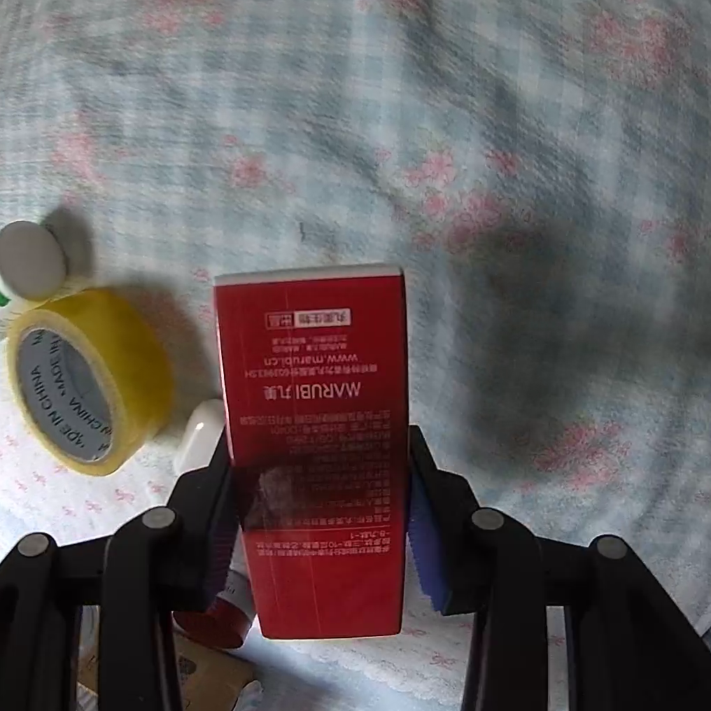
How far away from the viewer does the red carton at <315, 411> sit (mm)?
93 mm.
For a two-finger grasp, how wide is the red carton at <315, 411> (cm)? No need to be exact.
4 cm.
